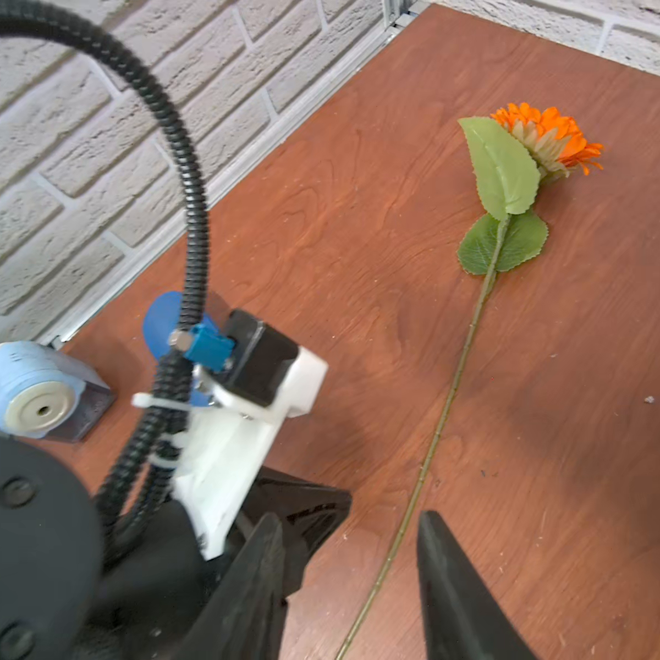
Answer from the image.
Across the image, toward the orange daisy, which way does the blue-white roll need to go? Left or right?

right

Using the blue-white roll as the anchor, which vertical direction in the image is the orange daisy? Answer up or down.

up

